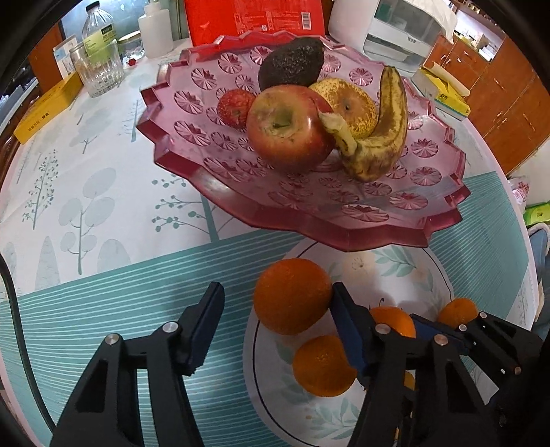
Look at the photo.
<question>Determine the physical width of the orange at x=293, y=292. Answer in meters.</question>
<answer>0.042 m</answer>
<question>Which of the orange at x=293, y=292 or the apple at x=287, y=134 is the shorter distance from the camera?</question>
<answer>the orange</answer>
